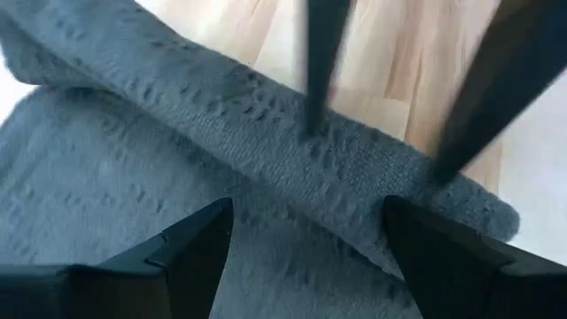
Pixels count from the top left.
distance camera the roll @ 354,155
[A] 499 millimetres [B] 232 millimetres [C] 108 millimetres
C
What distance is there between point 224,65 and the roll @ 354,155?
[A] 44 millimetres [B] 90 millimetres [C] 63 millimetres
C
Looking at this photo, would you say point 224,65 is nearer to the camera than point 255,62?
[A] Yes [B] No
A
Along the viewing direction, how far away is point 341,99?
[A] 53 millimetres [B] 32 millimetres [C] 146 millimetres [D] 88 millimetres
C
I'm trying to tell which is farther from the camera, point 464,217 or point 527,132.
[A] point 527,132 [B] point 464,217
A
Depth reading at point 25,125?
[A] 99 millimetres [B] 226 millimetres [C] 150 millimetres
C
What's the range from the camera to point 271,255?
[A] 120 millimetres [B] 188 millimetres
A
